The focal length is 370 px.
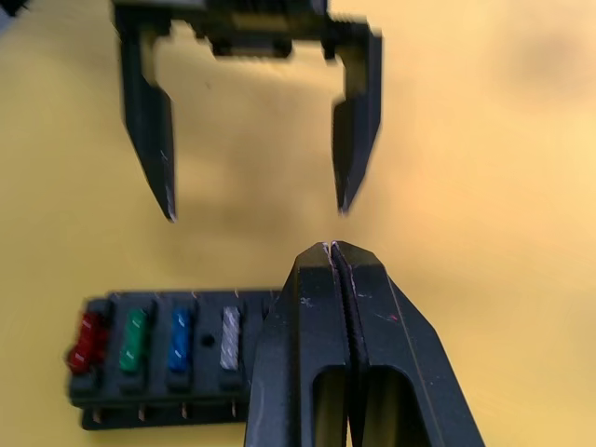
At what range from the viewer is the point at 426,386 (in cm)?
5.7

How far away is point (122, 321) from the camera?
0.13 meters

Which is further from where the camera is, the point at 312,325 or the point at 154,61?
the point at 154,61

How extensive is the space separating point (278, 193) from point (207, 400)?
9.9 centimetres

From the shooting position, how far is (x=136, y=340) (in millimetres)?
124

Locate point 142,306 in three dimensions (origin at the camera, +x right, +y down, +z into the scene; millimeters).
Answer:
(-56, 31, 132)

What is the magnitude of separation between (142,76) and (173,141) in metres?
0.03

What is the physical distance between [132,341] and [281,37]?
12.7cm

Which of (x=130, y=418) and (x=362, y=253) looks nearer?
(x=362, y=253)

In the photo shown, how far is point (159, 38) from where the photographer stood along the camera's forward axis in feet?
0.47

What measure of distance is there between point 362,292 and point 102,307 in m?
0.10

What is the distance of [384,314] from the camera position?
2.60 inches

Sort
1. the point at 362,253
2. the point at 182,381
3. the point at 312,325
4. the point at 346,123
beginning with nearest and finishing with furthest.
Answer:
the point at 312,325, the point at 362,253, the point at 182,381, the point at 346,123

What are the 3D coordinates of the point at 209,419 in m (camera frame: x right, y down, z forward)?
(-0.031, 0.071, 0.129)

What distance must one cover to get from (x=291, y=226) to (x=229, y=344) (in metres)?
0.07

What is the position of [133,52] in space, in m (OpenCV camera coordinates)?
(-0.063, -0.065, 0.138)

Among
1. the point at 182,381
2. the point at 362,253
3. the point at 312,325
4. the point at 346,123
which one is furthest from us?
the point at 346,123

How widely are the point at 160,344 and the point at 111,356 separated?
0.02 meters

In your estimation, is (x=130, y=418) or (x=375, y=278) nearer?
(x=375, y=278)

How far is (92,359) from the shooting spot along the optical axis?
4.77 inches

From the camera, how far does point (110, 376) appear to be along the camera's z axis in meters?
0.12

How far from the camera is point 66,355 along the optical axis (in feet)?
0.39

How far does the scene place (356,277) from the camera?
7.3 cm
